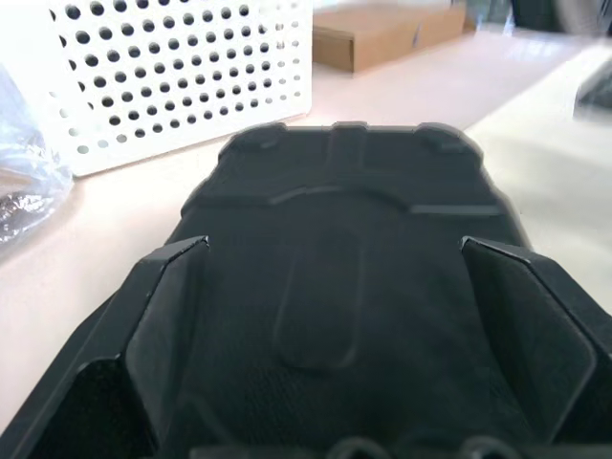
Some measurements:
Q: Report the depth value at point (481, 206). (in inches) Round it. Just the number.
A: 6
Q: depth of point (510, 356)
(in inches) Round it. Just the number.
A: 3
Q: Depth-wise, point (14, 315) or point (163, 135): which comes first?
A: point (14, 315)
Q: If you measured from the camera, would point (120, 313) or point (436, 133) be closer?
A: point (120, 313)
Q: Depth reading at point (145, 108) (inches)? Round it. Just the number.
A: 11
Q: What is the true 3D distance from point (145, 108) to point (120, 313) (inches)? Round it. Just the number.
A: 11
